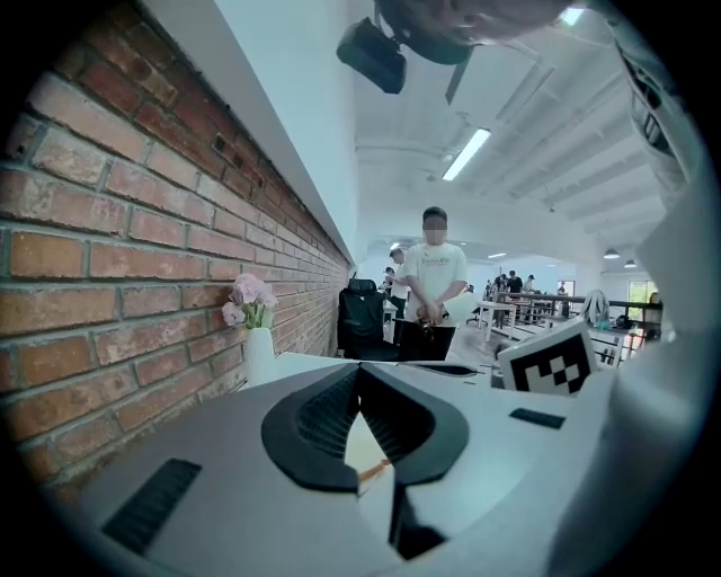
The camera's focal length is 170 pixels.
depth of pixel (463, 281) relative to pixel (243, 175), how much more
Pixel (463, 281) is more remote from the camera than pixel (243, 175) by 0.66 metres.
Which object, the standing person @ (434, 275) or pixel (455, 175), has more distance to the camera?
Comparing the standing person @ (434, 275) with pixel (455, 175), the object at greater depth is pixel (455, 175).
need distance the standing person @ (434, 275) to pixel (517, 292)
The estimated distance from pixel (517, 292) to the standing person @ (434, 275) is 4.26 metres.
distance from camera to pixel (419, 263)?
In this image, the depth of pixel (419, 263) is roughly 1.12 metres.
Pixel (461, 225) is less than 7 metres from camera, true? Answer yes or no.
Yes
What is the depth value of pixel (517, 292)?
The camera sees pixel (517, 292) at a depth of 3.44 metres.
What depth would a depth sensor at the camera report for pixel (397, 161)?
The picture puts pixel (397, 161) at a depth of 2.27 metres.
What is the direct line distance between pixel (455, 175) and pixel (243, 175)?
Pixel (455, 175) and pixel (243, 175) are 2.94 metres apart.
